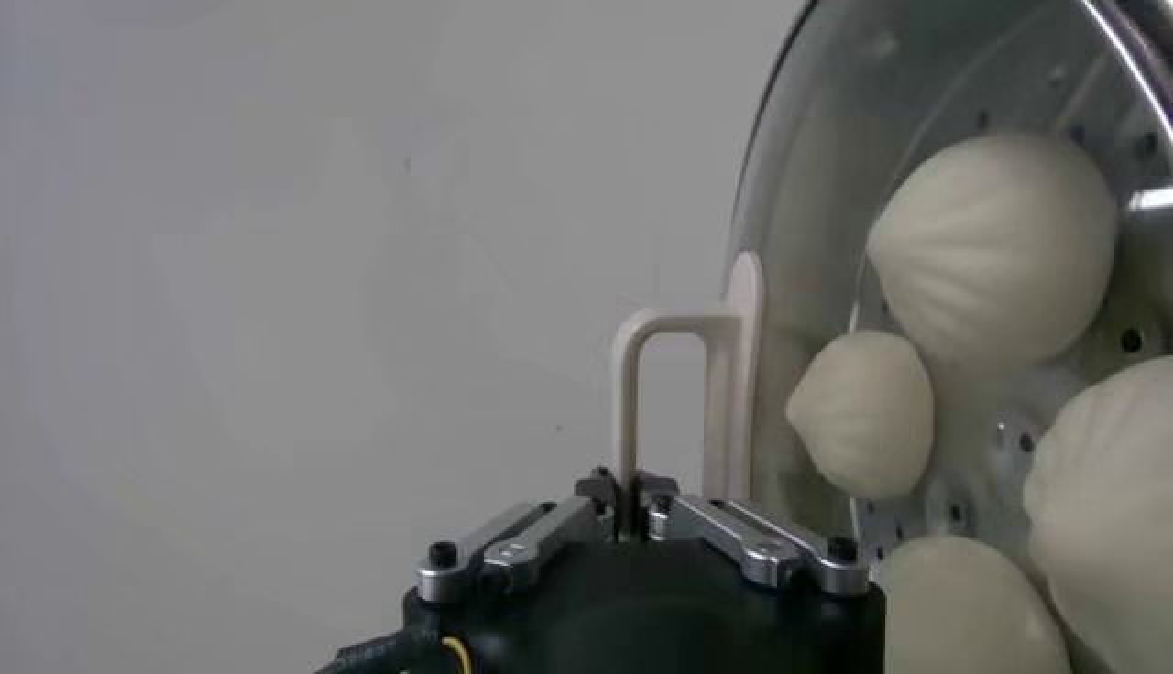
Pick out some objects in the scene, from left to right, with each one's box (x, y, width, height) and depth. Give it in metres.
- white steamed bun: [786, 332, 147, 168]; 0.253 m
- white steamed bun: [867, 134, 249, 232]; 0.171 m
- white steamed bun: [880, 537, 190, 137]; 0.195 m
- white steamed bun: [1023, 357, 150, 317]; 0.119 m

